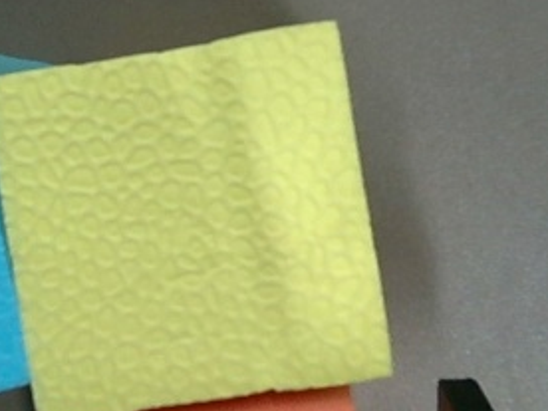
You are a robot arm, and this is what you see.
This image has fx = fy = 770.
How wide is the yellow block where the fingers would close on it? Roughly 2.3 inches.
